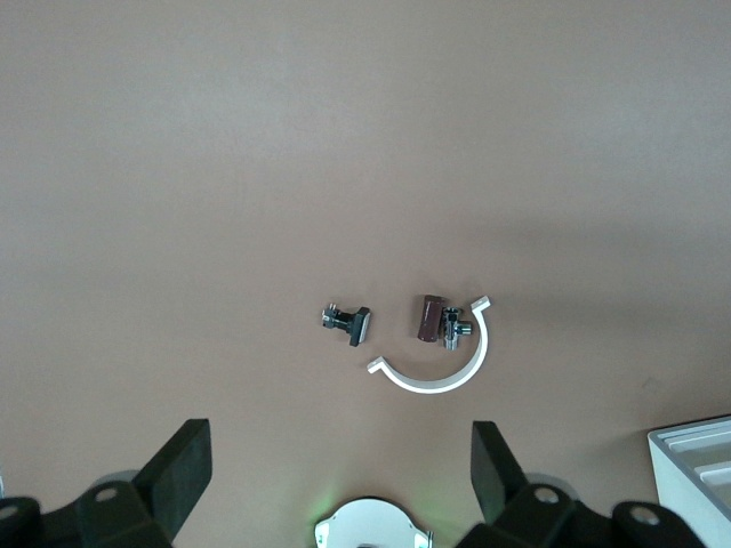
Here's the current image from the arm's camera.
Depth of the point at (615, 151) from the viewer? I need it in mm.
561 mm

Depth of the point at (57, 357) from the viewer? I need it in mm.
697 mm

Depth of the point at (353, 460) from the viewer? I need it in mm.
707 mm

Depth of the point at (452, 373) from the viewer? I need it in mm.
655 mm

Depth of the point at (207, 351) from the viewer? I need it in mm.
675 mm

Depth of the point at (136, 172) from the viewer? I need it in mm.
612 mm

